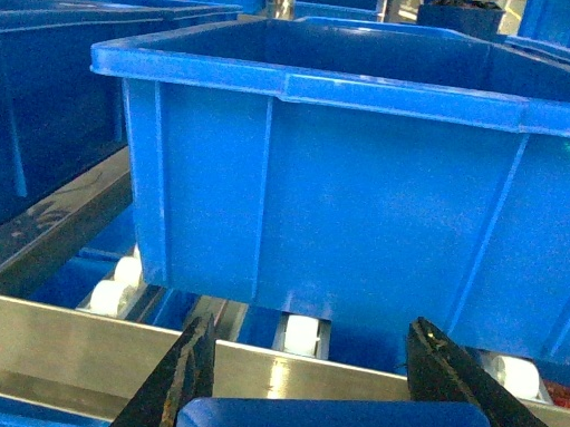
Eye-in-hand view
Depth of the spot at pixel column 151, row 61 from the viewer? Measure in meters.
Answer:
That's 0.239 m.
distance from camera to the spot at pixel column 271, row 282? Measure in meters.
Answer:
It's 0.300 m away.
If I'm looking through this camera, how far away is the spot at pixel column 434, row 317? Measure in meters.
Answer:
Maybe 0.294 m.
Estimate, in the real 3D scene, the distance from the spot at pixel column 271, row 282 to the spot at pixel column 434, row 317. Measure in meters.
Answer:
Estimated: 0.109 m.
